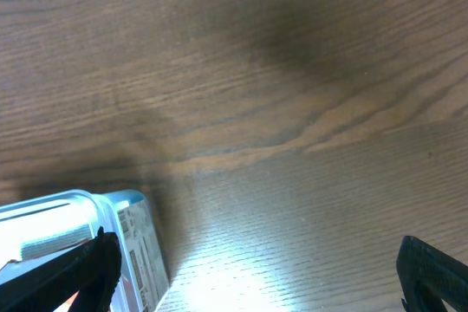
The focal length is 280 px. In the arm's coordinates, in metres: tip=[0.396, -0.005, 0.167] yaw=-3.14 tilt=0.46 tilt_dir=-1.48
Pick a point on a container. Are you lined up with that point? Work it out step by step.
Container: pixel (38, 225)
Going straight down, the gripper lands at: (267, 197)
Gap right in the image ~ -0.178 m
Gap up in the image ~ -0.018 m
Image right, in the arm's axes = (cos(yaw), sin(yaw)) = (cos(-3.14), sin(-3.14)) = (-1.000, -0.002)
Image up, in the arm's axes = (-sin(yaw), cos(yaw)) = (0.002, -1.000)
Move = gap right * image right + gap up * image up = -0.178 * (-1.000, -0.002) + (-0.018) * (0.002, -1.000) = (0.178, 0.018) m
Target = tip + move = (0.396, -0.005) + (0.178, 0.018) = (0.574, 0.013) m
Distance to move = sqrt(0.178**2 + 0.018**2) = 0.179 m
Lined up (within 0.02 m)? 0.179 >= 0.02, so no
